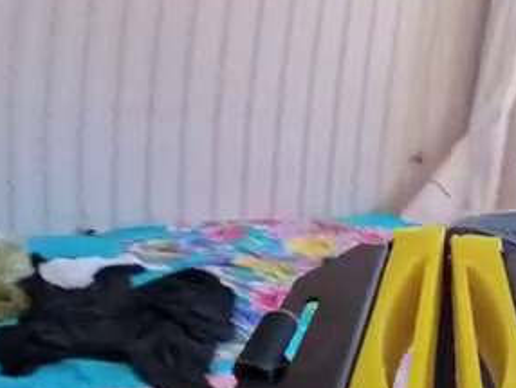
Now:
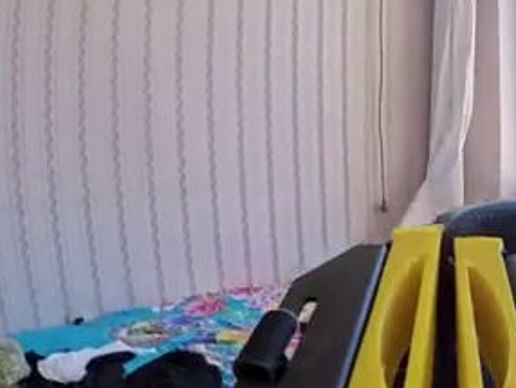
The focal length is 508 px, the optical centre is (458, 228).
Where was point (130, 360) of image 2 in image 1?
[140, 273]
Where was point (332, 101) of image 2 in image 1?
[382, 44]
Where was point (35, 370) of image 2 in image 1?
[37, 272]
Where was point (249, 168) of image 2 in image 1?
[289, 99]
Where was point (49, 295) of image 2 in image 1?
[63, 202]
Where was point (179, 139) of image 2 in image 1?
[221, 59]
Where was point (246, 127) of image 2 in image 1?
[291, 56]
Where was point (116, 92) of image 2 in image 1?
[163, 2]
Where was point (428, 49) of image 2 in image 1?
[485, 7]
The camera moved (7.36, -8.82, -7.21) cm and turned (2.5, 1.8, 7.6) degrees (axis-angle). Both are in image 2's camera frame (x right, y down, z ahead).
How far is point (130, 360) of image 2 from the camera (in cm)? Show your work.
Same point in image 1: (140, 273)
Lens distortion: too large to triangulate
Estimated depth ≈ 127.4 cm
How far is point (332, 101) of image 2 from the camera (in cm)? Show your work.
Same point in image 1: (382, 44)
Lens distortion: too large to triangulate
Estimated depth ≈ 227.7 cm
